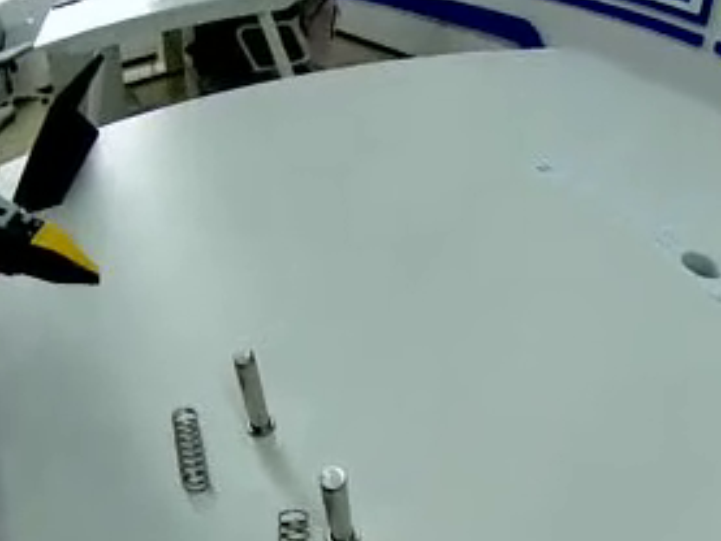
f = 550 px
**Question:** Distance of pixel x=238, y=334 from camera < 0.2 m? Write 1 for yes and 0 for no.
**Answer:** 0

**Question:** Compute the depth of pixel x=24, y=342 in camera coordinates. (in m) Leave out the unit.
**Answer:** 0.377

**Question:** Along the viewing direction, how far away is pixel x=248, y=40 (m)? Leave out the unit.
**Answer:** 2.274

**Question:** What depth does the camera see pixel x=178, y=334 at (m)? Leave out the unit.
**Answer:** 0.377

**Question:** how far away is pixel x=219, y=438 from the camera in this shot
(in m) Leave out the unit.
**Answer:** 0.304

**Question:** Under 1.1 m from the camera, pixel x=326, y=37? Write 1 for yes and 0 for no.
**Answer:** 0

